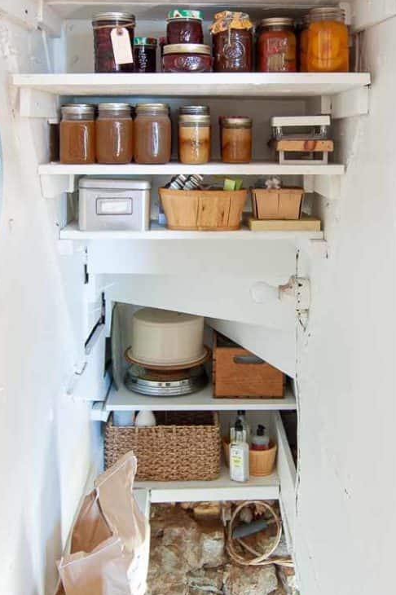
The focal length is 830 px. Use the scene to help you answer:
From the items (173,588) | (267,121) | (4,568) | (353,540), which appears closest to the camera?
(4,568)

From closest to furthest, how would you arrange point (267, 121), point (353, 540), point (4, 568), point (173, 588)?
1. point (4, 568)
2. point (353, 540)
3. point (267, 121)
4. point (173, 588)

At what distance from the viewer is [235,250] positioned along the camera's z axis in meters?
2.20

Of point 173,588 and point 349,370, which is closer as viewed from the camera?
point 349,370

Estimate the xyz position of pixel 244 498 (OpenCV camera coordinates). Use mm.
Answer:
(139, 606, 2472)

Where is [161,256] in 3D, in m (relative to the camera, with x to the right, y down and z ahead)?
(-0.09, -0.11, 2.18)

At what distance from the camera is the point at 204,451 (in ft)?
8.17

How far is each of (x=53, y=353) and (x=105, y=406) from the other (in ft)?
2.33

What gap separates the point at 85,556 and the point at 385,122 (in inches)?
38.4

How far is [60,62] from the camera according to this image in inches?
75.0

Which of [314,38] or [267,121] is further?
[267,121]

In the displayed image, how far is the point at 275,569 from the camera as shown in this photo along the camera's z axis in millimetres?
2485

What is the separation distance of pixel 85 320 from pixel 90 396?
231 mm

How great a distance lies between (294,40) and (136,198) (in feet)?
1.51

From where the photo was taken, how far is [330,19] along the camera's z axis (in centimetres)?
155

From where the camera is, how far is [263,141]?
2.07 m

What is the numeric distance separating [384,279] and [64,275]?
2.66 ft

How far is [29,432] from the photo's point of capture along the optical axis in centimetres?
156

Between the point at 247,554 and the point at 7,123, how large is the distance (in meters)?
1.59

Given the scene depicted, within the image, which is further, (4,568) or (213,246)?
(213,246)

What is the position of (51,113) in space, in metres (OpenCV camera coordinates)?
(-0.29, -0.36, 1.67)

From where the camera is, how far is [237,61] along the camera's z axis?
1582mm

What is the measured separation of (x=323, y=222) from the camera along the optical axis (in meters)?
1.86
